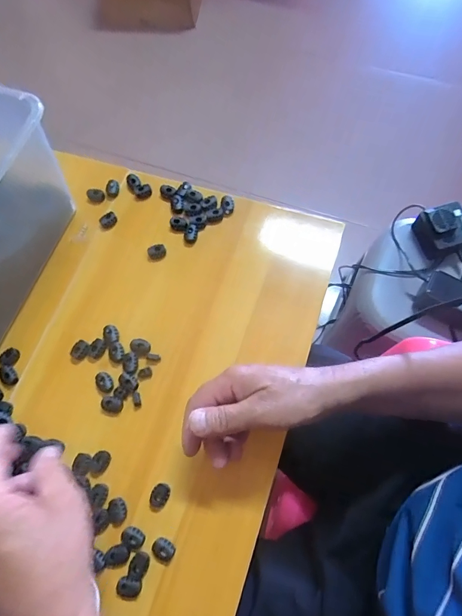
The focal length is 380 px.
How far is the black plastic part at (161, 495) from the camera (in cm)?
37.9
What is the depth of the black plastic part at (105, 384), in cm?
42.0
